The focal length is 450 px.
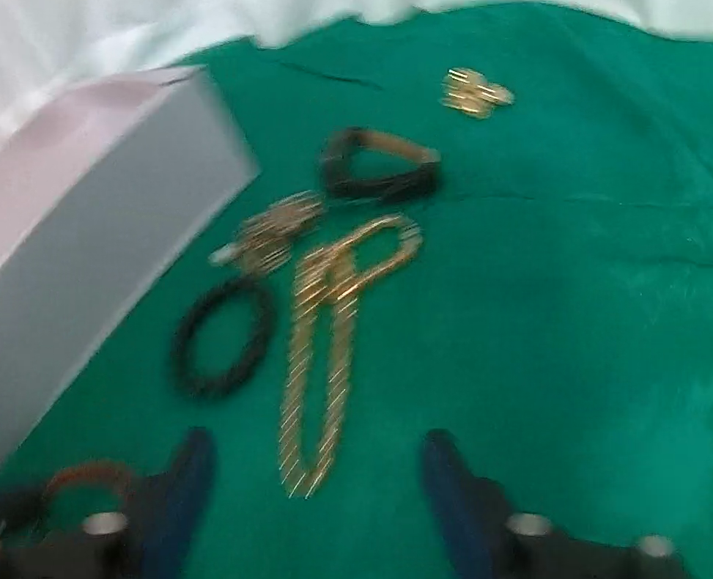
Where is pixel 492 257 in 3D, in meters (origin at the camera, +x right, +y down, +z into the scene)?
(0.074, -0.018, 0.239)

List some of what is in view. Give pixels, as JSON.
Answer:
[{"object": "dark leather band", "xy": [382, 165]}, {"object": "gold chain", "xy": [324, 352]}]

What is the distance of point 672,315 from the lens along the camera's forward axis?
18.7 centimetres

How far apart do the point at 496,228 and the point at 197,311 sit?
187 millimetres

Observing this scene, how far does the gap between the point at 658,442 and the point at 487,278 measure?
121 mm

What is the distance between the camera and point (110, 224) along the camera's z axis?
25.8 cm

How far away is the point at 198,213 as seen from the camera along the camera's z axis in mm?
316

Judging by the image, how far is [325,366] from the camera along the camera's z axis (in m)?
0.228

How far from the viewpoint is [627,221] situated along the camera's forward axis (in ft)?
0.740

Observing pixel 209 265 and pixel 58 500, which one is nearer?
pixel 58 500

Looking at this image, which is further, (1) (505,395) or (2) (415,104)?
(2) (415,104)

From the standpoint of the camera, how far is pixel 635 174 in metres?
0.242

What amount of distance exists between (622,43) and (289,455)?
0.447 metres

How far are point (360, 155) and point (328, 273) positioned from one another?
106 millimetres

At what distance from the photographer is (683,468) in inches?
5.78

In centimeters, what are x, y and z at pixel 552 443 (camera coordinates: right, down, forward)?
(8.6, 6.4, 17.4)

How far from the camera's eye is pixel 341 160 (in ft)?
0.951

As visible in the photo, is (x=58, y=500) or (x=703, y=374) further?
(x=58, y=500)
